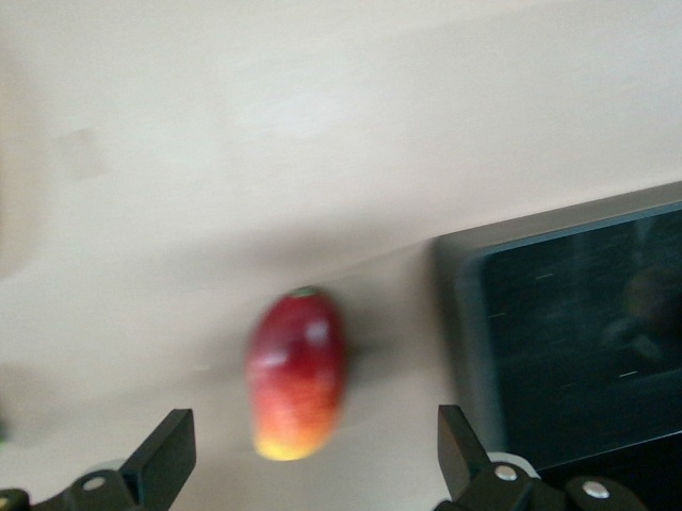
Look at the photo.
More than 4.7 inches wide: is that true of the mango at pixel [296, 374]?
no
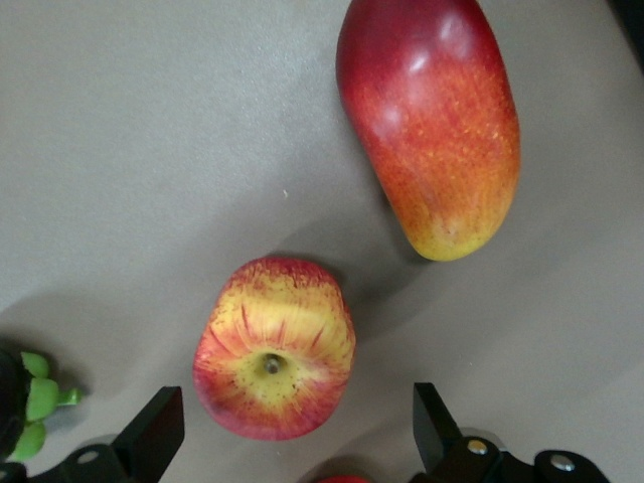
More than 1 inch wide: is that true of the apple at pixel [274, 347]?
yes
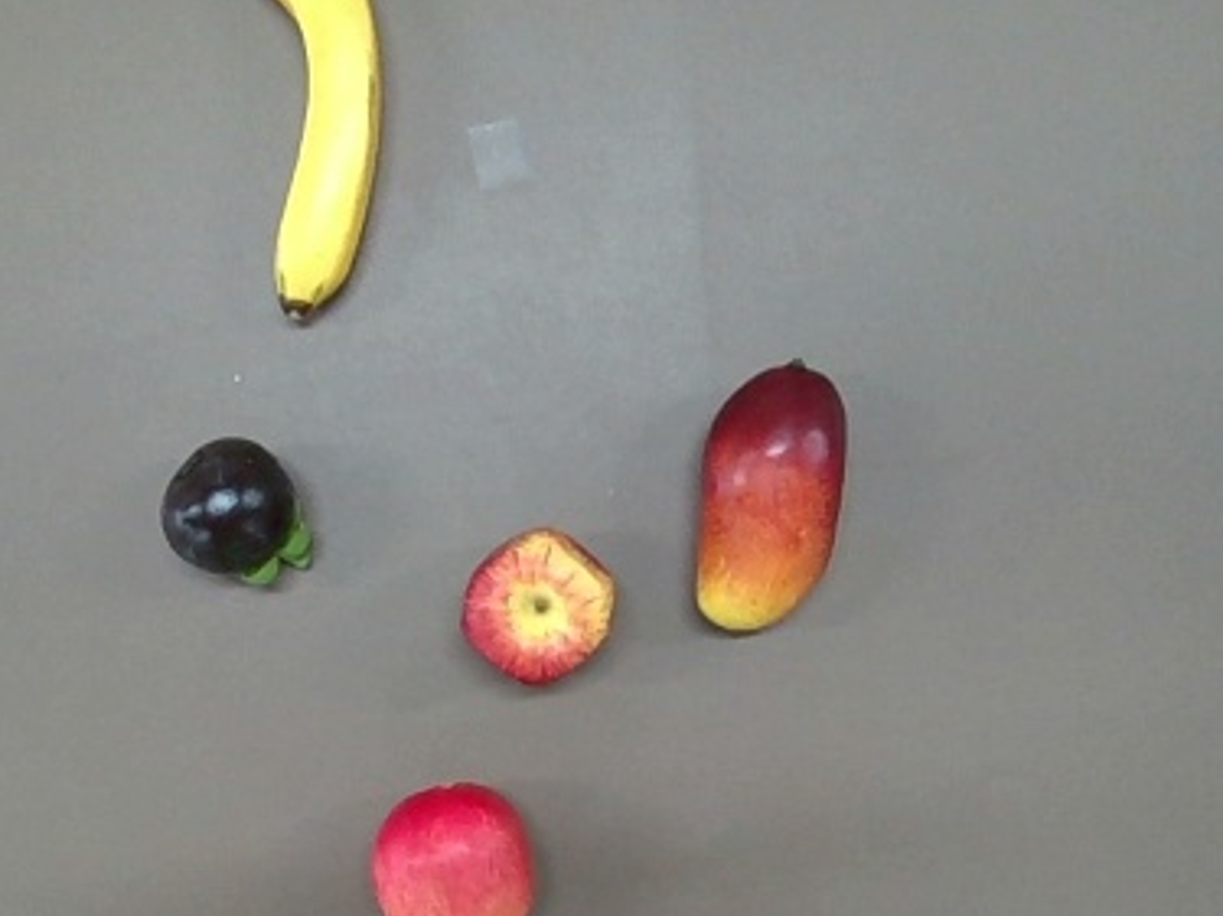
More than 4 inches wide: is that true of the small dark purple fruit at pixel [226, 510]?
no
